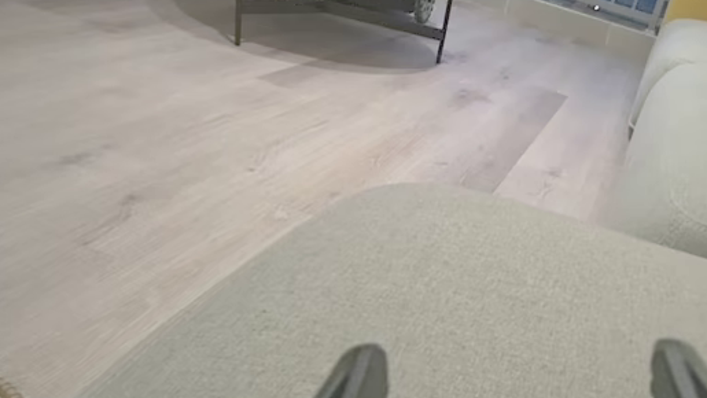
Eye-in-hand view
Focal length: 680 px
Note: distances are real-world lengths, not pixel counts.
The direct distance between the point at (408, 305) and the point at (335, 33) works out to 2.18m.
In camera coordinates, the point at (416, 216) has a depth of 0.50m.
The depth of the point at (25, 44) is 1.84m.
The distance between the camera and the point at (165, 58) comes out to 1.92m.
